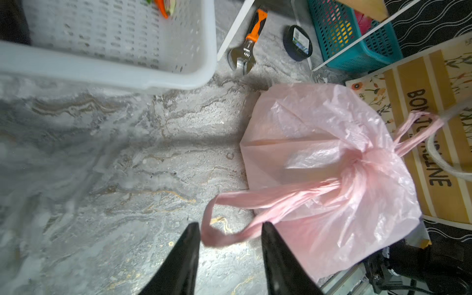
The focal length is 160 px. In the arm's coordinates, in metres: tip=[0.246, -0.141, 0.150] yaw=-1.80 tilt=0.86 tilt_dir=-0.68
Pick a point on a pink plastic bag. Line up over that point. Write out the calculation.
Pink plastic bag: pixel (331, 185)
Where the gripper would land: (180, 208)
Error right in the image ≈ 0.108 m
Error up in the image ≈ 0.025 m
Image right, in the arm's axes = (cos(yaw), sin(yaw)) = (cos(-1.80), sin(-1.80)) = (-0.227, -0.974)
Image up, in the arm's axes = (-sin(yaw), cos(yaw)) = (0.974, -0.227)
Move = error right × image right + error up × image up = 0.108 × (-0.227, -0.974) + 0.025 × (0.974, -0.227) = (0.000, -0.111) m
New position = tip + move = (0.246, -0.141) + (0.000, -0.111) = (0.246, -0.252) m
Distance to move = √(0.000² + (-0.111)²) = 0.111 m
Lined up before moving (within 0.02 m)? 0.111 ≥ 0.02, so no
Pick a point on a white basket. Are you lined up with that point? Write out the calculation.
White basket: pixel (102, 42)
Where the gripper would land: (180, 208)
Error right in the image ≈ -0.116 m
Error up in the image ≈ 0.194 m
Image right, in the arm's axes = (cos(yaw), sin(yaw)) = (cos(-1.80), sin(-1.80)) = (-0.227, -0.974)
Image up, in the arm's axes = (-sin(yaw), cos(yaw)) = (0.974, -0.227)
Move = error right × image right + error up × image up = -0.116 × (-0.227, -0.974) + 0.194 × (0.974, -0.227) = (0.215, 0.069) m
New position = tip + move = (0.246, -0.141) + (0.215, 0.069) = (0.461, -0.072) m
Distance to move = √(0.215² + 0.069²) = 0.226 m
Lined up (within 0.02 m)? 0.226 ≥ 0.02, so no
